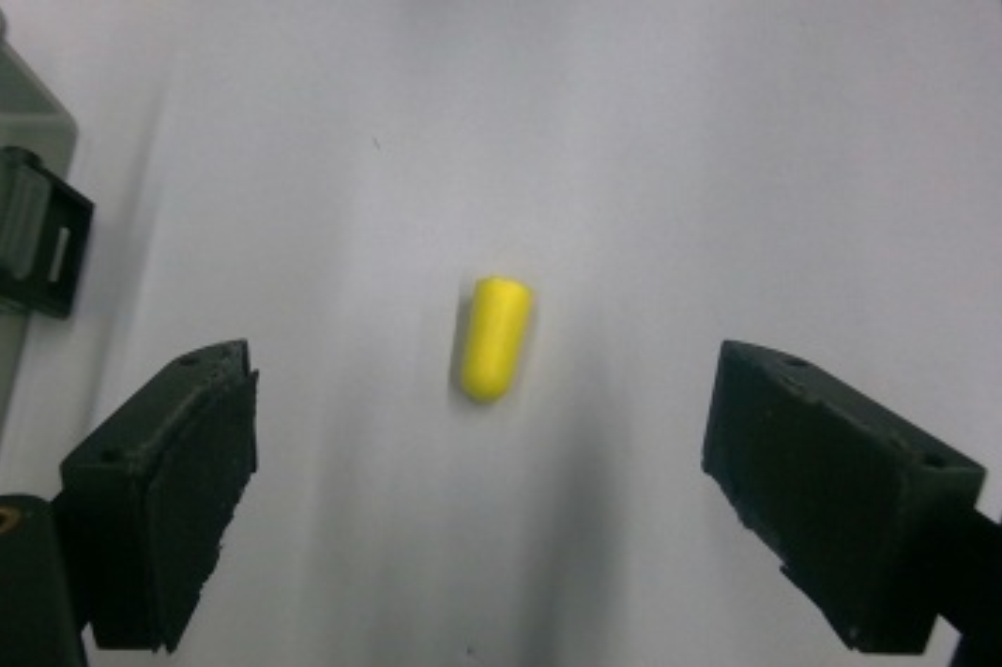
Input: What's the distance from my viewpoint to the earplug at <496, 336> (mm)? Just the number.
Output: 125
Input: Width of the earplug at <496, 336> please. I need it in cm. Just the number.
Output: 1.2
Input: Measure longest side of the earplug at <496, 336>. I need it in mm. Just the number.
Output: 26
